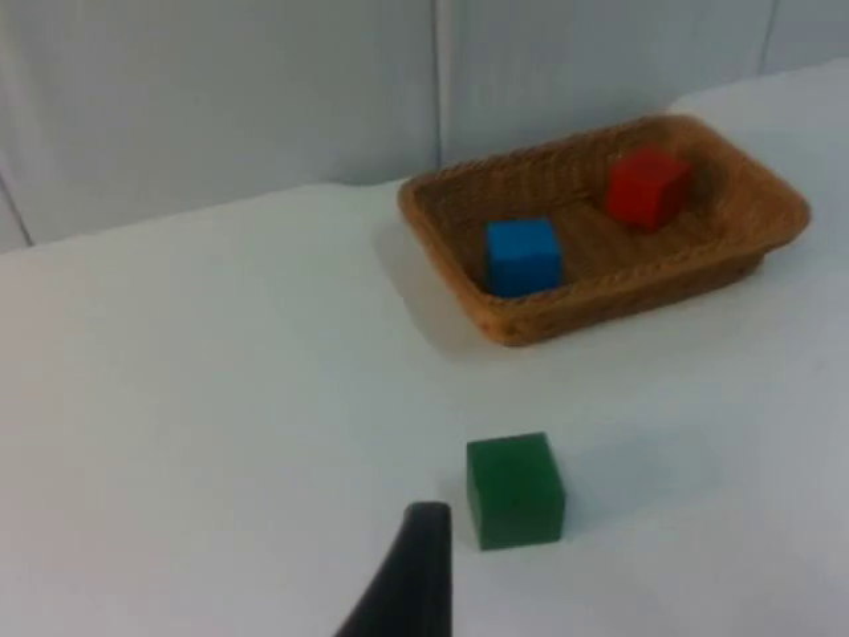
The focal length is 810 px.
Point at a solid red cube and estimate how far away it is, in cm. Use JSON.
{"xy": [650, 182], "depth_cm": 67.0}
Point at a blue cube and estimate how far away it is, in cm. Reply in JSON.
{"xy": [523, 248], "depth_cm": 60.8}
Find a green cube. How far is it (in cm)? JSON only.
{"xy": [518, 494], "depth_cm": 46.1}
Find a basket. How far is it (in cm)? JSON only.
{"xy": [740, 212], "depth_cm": 68.3}
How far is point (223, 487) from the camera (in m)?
0.53
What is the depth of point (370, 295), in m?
0.67
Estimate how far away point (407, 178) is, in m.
0.84
